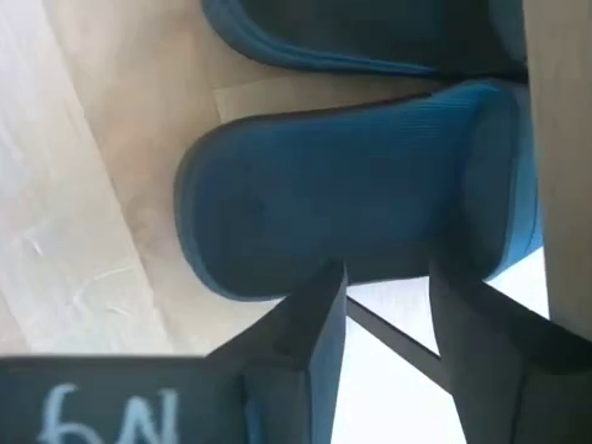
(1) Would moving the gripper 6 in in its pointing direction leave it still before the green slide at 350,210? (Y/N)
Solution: N
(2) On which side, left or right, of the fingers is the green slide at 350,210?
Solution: left
